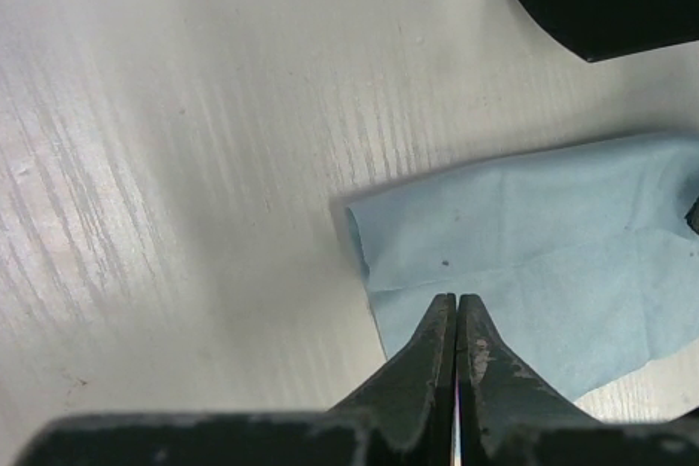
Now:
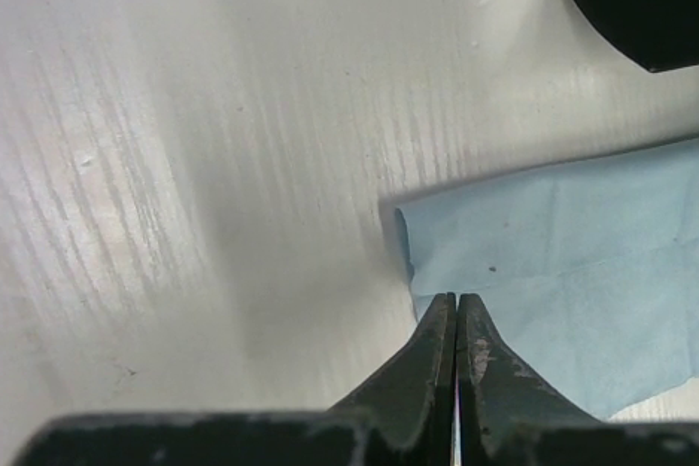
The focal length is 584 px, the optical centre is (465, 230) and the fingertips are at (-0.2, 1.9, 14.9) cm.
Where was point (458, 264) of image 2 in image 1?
[412, 259]
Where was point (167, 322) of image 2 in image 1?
[118, 329]
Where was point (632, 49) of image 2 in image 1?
[571, 40]
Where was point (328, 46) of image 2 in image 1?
[270, 47]
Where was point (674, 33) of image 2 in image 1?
[608, 23]
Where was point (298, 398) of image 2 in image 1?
[260, 400]
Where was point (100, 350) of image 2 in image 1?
[48, 361]
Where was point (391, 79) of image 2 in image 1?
[335, 77]
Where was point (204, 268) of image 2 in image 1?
[154, 274]
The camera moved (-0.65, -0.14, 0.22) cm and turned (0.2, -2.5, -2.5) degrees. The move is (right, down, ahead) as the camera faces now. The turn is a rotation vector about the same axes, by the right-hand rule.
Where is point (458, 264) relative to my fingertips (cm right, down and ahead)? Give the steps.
In image 1: (412, 259)
Lens distortion: small
With the camera's turn undone = (412, 259) rotated by (-0.2, 2.5, 2.5) degrees = (436, 259)
Disparity in x = 436 - 458 = -22 px
Pixels from centre = 436 - 465 = -29 px
Depth = (focal length * move right - pixels from centre * move ahead) / disparity = (584 * (-0.65) - (-29) * 0.22) / (-22) = (-379.6 - (-6.38)) / (-22) = -373.22 / (-22) = 17.0 cm
Right of the camera = (x - centre x) * depth / focal length = (458 - 465) * 17.0 / 584 = -0.2 cm
Down from the camera = (y - centre y) * depth / focal length = (264 - 230) * 17.0 / 584 = 1.0 cm
Offset = (right, down, depth) - fingertips = (-0.2, 1.0, 17.0) - (-0.2, 1.9, 14.9) = (0.0, -0.9, 2.1) cm
Would the fingertips close on that exact spot? no
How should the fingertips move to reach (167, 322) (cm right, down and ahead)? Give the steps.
In image 1: (118, 329)
Lens distortion: small, but the shift is too small to rely on once the turn is undone
Depth by eye: about 14.6 cm
Right of the camera = (x - centre x) * depth / focal length = (167 - 465) * 14.6 / 584 = -7.5 cm
Down from the camera = (y - centre y) * depth / focal length = (322 - 230) * 14.6 / 584 = 2.3 cm
Offset = (right, down, depth) - fingertips = (-7.5, 2.3, 14.6) - (-0.2, 1.9, 14.9) = (-7.3, 0.4, -0.3) cm
Would the fingertips close on that exact spot? no
